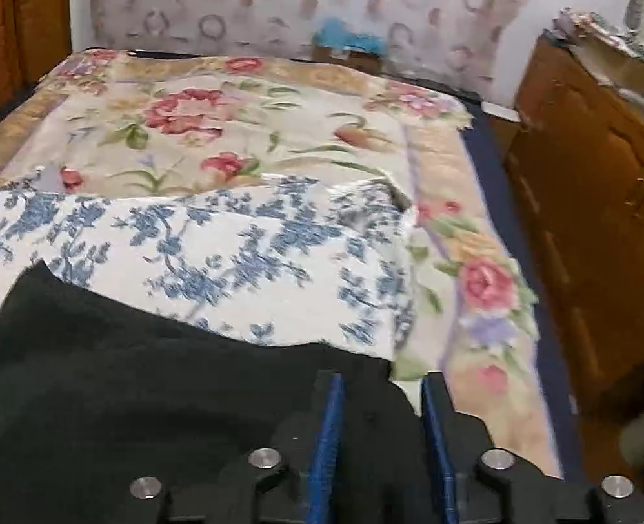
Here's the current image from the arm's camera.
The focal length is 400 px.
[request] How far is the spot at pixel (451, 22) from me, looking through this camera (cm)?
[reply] 147.1
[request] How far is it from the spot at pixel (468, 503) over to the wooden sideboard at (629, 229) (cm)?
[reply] 116.9
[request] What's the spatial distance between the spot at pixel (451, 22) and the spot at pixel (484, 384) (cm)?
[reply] 161.5
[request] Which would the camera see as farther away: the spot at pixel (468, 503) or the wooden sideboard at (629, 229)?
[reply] wooden sideboard at (629, 229)
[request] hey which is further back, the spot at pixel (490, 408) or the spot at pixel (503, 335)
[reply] spot at pixel (503, 335)
